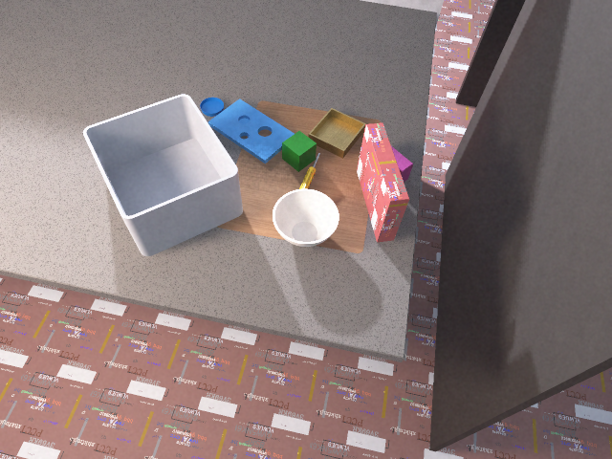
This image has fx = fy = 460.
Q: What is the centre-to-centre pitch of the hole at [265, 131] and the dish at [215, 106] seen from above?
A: 0.17 meters.
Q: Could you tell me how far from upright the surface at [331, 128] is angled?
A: 90 degrees.
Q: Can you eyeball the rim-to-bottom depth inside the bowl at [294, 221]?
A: 0.06 meters.
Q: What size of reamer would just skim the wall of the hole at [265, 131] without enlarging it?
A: 0.04 meters.
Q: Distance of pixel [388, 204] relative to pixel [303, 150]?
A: 0.27 meters.
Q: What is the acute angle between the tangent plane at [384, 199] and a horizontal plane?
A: 89 degrees.
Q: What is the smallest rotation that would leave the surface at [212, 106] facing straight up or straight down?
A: 1 degree.
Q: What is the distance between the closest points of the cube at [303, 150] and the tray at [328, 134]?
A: 0.03 meters.
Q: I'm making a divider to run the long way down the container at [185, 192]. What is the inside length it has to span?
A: 0.25 meters.
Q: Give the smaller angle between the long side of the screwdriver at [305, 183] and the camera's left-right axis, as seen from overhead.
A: 71 degrees.
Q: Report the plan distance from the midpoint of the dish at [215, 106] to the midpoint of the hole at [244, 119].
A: 0.10 meters.
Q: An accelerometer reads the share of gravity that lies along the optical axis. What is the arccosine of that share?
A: 33 degrees.
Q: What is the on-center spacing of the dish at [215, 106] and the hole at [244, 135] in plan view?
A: 0.14 meters.
